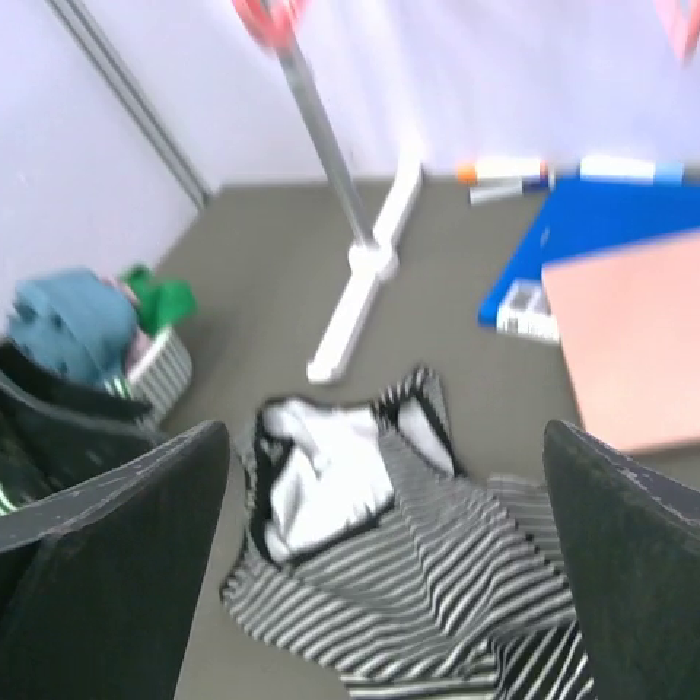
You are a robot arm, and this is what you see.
the striped cloth at pixel (444, 601) left-right relation to gripper - Right.
the striped cloth at pixel (444, 601) offset from the fingertips along pointing direction - 0.03 meters.
